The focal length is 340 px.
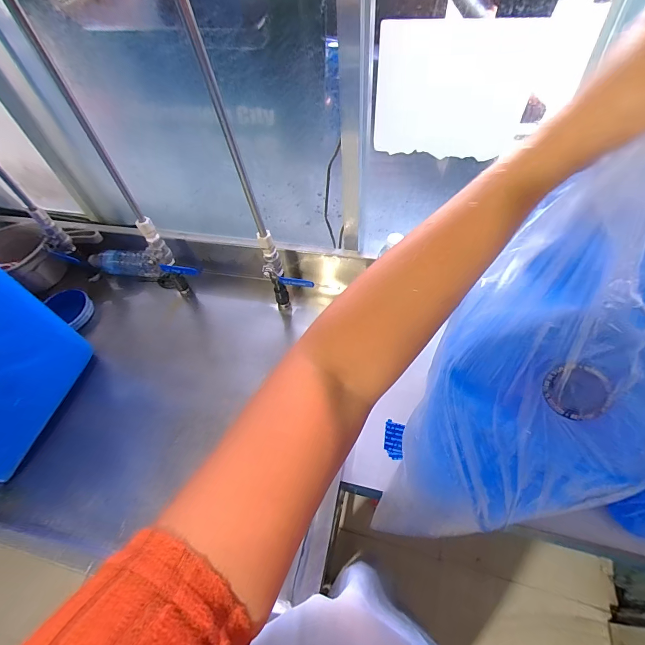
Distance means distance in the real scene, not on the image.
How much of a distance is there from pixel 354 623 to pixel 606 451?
0.225 metres

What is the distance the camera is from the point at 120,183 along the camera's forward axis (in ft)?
1.972

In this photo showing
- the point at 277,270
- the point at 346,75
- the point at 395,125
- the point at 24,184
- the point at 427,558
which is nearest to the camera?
the point at 346,75

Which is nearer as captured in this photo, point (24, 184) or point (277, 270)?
point (277, 270)

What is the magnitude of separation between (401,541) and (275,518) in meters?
1.307

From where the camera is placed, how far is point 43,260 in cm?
84.1

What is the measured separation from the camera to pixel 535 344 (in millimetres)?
247

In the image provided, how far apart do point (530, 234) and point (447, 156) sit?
0.343 metres

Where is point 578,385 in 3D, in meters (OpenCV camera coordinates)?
(0.163, 0.040, 0.219)

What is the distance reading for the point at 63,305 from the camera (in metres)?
0.789

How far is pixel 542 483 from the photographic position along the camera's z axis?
0.964ft

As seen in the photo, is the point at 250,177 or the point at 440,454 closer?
the point at 440,454

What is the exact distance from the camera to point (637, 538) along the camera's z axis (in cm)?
48.5

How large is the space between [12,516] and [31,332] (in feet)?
1.145

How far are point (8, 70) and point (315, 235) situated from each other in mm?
704

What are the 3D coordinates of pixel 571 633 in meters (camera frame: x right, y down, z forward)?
(0.789, 0.985, 1.084)

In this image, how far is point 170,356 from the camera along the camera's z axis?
845mm

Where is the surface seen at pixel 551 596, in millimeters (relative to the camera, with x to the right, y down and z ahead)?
(760, 909, 1135)

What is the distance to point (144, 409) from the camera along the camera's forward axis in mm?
799

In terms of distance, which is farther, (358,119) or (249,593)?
(358,119)

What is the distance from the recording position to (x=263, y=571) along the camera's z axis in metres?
0.168

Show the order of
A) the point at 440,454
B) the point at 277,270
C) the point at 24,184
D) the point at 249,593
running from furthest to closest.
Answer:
the point at 24,184
the point at 277,270
the point at 440,454
the point at 249,593
